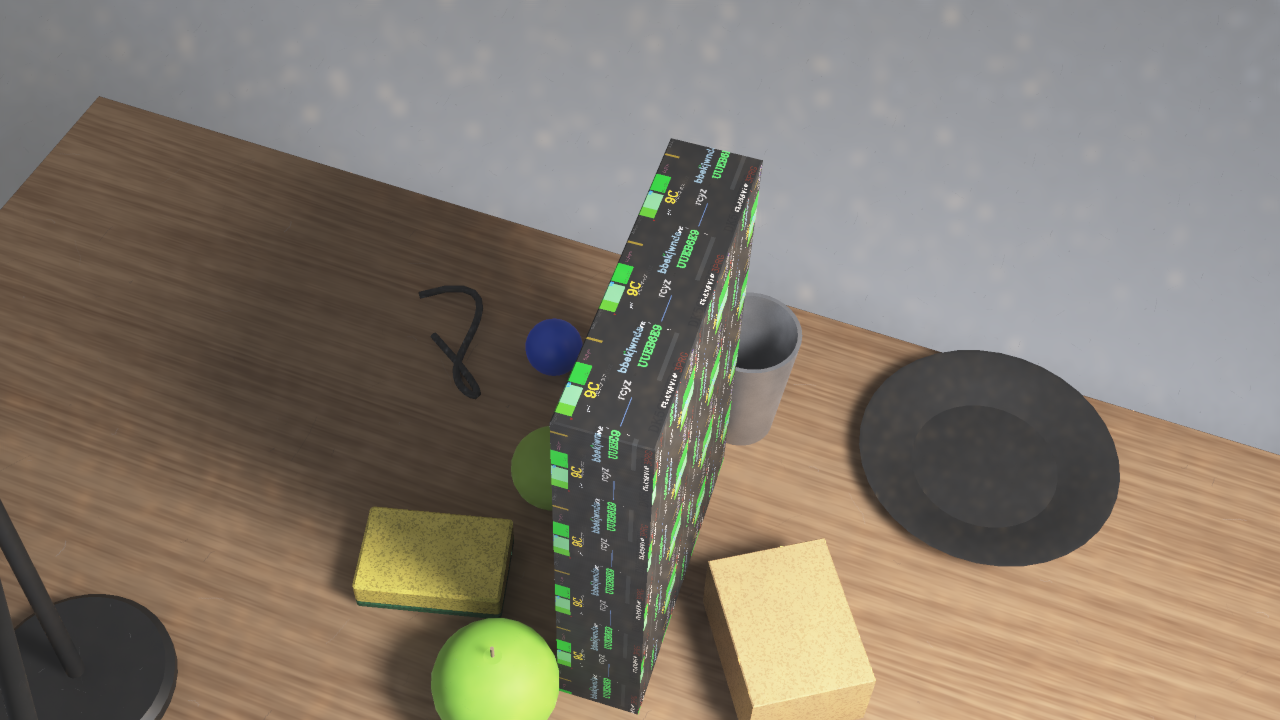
Which sits further from the lens, the sponge at (434, 562) or the point at (930, 345)? the point at (930, 345)
What's the depth to the plate at (989, 458)? No need to be exact. Don't use digits. forty-four inches
Which of the box at (648, 421) and the point at (909, 453) is at the front, depth-wise? the box at (648, 421)
Estimate the true distance between the sponge at (434, 562) and the point at (930, 345). No need to be exact. Don't use digits. forty-two inches
How far off is the point at (669, 75) from whoever took this picture? No need to be exact. Don't use digits. eighty-eight inches
